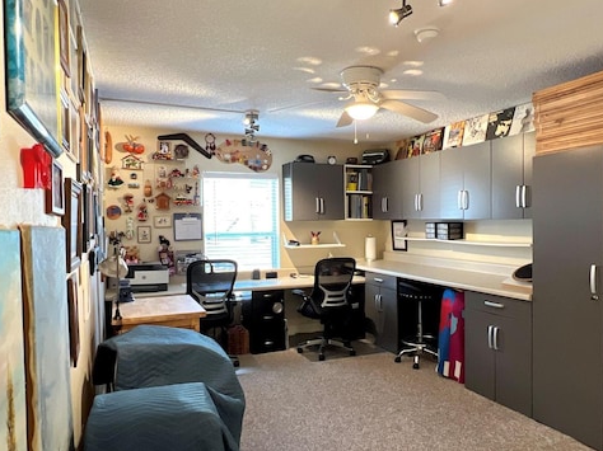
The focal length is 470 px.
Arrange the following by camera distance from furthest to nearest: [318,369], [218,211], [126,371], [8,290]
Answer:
[218,211] > [318,369] > [126,371] > [8,290]

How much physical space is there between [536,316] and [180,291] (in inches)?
135

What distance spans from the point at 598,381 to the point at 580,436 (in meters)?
0.41

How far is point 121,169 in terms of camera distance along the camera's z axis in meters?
5.08

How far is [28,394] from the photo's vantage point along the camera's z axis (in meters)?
0.82

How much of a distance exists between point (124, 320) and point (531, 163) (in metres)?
3.19

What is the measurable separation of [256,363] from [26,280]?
13.7 ft

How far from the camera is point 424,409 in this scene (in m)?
3.46

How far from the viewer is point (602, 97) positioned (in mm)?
2749

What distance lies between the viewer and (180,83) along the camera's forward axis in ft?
11.2

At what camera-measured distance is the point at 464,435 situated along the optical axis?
9.92 ft

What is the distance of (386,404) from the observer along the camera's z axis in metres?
3.59

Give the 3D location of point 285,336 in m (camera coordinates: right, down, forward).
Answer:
(-0.17, 1.26, 5.31)

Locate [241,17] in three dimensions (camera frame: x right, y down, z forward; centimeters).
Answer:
(-29, -101, 233)

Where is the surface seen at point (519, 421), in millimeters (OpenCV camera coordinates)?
(1562, 1403, 3173)

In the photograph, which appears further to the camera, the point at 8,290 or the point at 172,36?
the point at 172,36

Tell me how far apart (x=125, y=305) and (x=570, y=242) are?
3.15 metres

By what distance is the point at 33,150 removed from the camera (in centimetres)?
98

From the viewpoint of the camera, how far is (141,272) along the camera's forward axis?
4733mm

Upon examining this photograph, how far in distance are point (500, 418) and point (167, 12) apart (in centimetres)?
331

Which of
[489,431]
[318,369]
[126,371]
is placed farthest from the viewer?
[318,369]

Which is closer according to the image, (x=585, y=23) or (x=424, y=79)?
(x=585, y=23)

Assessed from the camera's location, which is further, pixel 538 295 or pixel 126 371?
pixel 538 295
